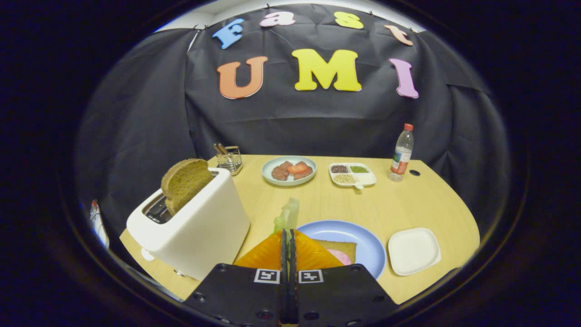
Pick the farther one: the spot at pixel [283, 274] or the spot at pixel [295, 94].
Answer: the spot at pixel [295, 94]
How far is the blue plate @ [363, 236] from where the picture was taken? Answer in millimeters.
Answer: 240 millimetres
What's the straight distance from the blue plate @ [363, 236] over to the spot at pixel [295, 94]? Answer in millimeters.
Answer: 755 millimetres
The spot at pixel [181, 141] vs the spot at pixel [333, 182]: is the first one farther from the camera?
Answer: yes
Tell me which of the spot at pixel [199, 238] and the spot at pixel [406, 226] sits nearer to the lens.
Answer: the spot at pixel [199, 238]
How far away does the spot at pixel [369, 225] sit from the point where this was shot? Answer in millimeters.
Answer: 285 millimetres
